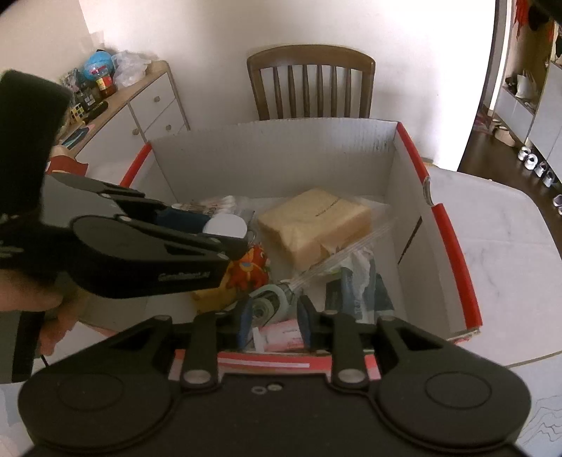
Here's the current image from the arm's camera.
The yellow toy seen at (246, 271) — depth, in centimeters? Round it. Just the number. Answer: 22
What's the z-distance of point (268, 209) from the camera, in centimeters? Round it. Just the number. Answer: 31
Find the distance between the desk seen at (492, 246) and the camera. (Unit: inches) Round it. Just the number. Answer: 9
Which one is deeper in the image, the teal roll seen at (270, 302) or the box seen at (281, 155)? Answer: box
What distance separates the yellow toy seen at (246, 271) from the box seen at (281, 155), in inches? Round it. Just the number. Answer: 5
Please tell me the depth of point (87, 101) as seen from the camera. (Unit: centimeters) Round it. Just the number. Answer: 65
